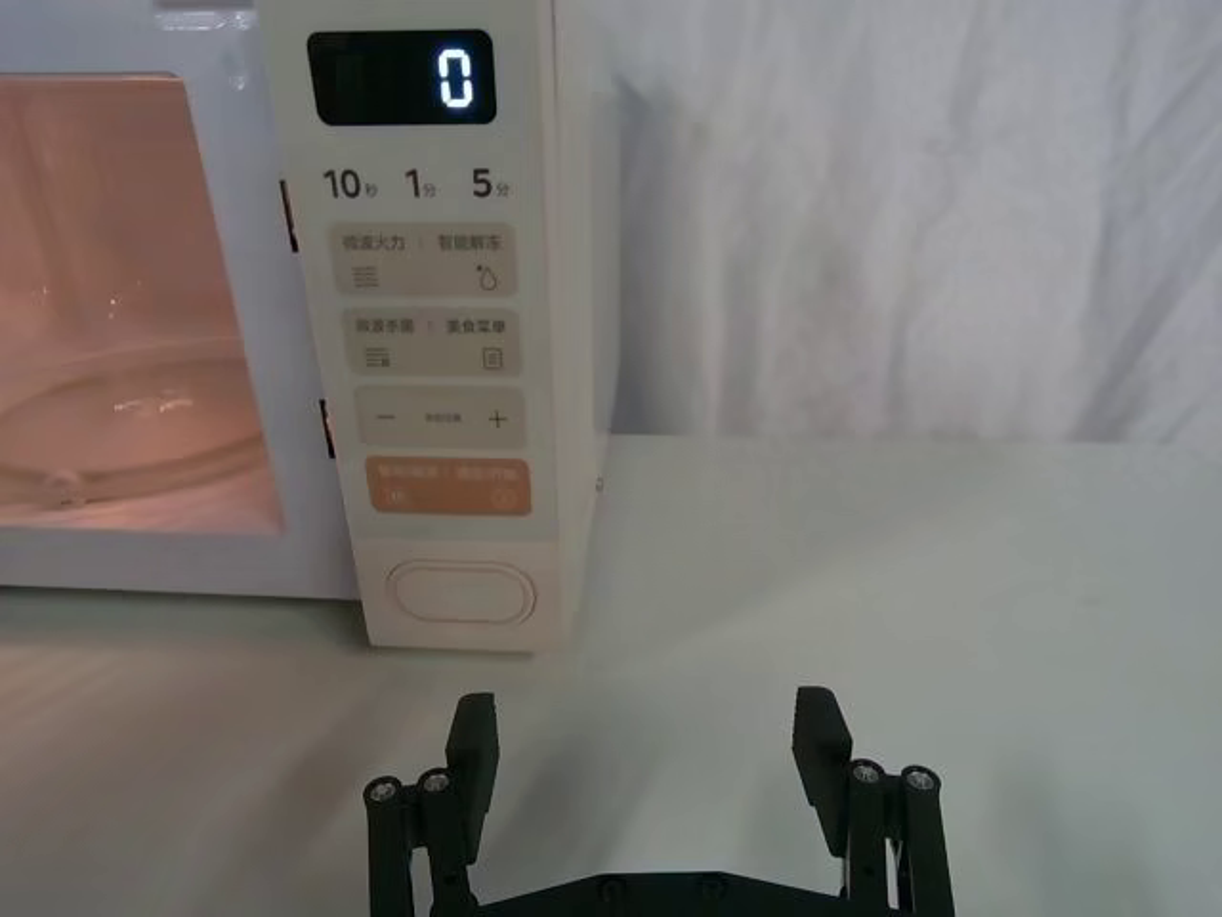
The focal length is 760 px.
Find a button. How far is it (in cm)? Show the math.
Location: (461, 595)
Edge pixels: (388, 588), (535, 597)
Span in the image = √((535 − 388)² + (597 − 588)²) = 147 px
Physical span ≈ 5.7 cm
Distance from the camera = focal length × physical span ÷ span in the image = 760 × 5.7 ÷ 147 = 29.5 cm
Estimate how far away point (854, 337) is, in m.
0.570
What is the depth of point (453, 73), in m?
0.210
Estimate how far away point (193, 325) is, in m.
0.570
